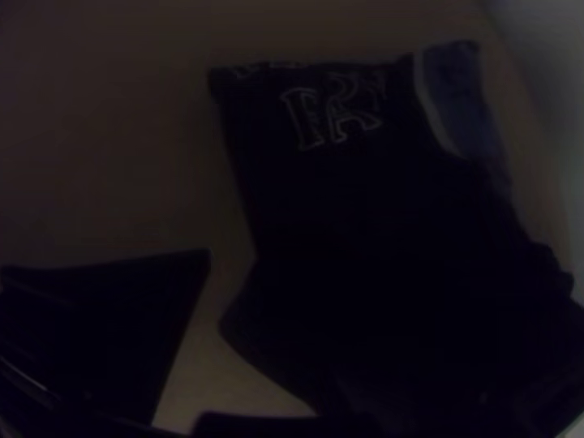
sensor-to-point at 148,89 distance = 15.3 cm
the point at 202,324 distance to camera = 14.8 cm
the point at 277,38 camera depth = 18.2 cm
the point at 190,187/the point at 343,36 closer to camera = the point at 190,187
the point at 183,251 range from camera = 15.0 cm
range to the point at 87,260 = 13.3 cm
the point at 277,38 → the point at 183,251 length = 16.9 cm
